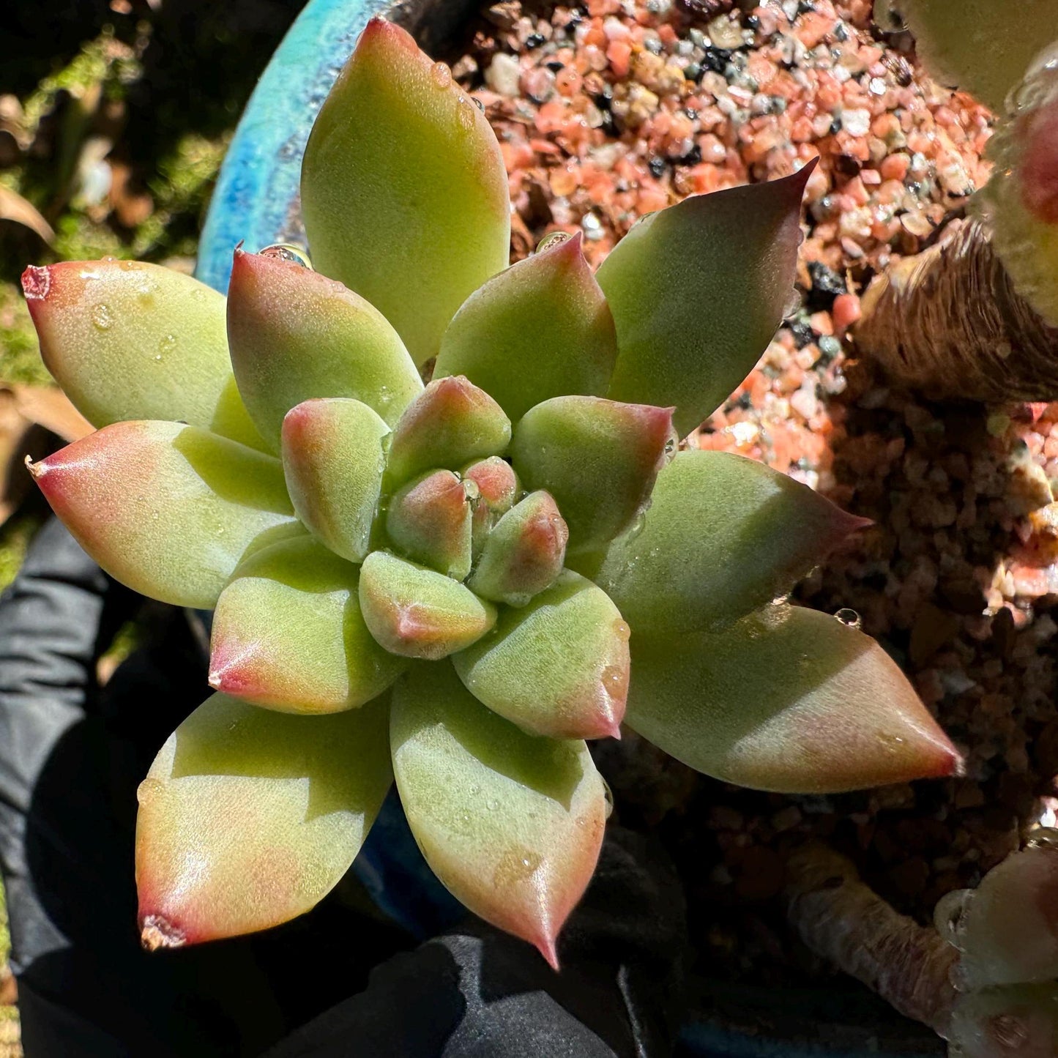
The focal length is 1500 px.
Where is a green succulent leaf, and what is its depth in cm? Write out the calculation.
Pixel: (403, 187)
Edges: (378, 19), (432, 356)
Size in pixels = √((432 - 378)² + (356 - 19)²) = 341 px
Physical size ≈ 2.7 cm
Distance = focal length × physical size / size in pixels = 1500 × 2.7 / 341 = 11.9 cm
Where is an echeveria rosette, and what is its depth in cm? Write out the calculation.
Pixel: (451, 522)
Edges: (235, 261), (768, 788)
Size in pixels = √((768 - 235)² + (788 - 261)²) = 750 px
Physical size ≈ 5.6 cm
Distance = focal length × physical size / size in pixels = 1500 × 5.6 / 750 = 11.2 cm
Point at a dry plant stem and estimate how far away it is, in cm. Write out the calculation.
Pixel: (869, 936)
Edges: (791, 862), (949, 1010)
Size in pixels = √((949 - 791)² + (1010 - 862)²) = 216 px
Physical size ≈ 2.0 cm
Distance = focal length × physical size / size in pixels = 1500 × 2.0 / 216 = 13.9 cm
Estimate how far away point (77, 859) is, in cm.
17.2
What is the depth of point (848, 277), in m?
0.162
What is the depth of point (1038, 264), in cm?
10.0
